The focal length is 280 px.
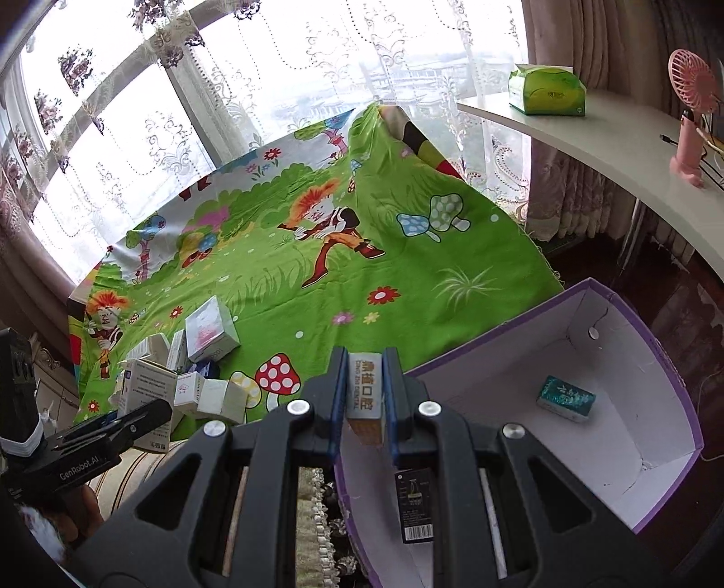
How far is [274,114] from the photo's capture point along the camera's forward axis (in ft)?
1.929

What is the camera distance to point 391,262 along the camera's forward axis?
0.352 m

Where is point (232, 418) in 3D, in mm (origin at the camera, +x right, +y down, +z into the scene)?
(-137, 141, 236)

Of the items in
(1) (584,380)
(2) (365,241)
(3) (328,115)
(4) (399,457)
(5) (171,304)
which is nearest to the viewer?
(4) (399,457)

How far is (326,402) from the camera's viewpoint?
3.08 inches

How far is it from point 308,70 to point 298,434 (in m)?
0.732

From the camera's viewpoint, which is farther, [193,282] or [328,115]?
[328,115]

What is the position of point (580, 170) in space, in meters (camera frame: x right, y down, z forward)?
(0.729, -0.378, 0.685)

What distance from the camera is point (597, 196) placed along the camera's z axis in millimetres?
734

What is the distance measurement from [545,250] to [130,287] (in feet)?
4.472

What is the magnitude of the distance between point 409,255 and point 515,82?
1.293 ft

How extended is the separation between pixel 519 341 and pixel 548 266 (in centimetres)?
9.2

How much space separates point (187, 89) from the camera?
1.528ft

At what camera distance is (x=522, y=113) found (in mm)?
373

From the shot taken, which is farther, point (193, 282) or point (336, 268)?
point (193, 282)

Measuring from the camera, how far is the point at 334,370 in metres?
0.096

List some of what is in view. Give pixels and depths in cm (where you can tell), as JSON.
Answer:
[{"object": "narrow dental box", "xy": [365, 391], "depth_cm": 10.1}, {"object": "purple-rimmed cardboard bin", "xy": [634, 452]}]

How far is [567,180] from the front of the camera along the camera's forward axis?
28.83 inches
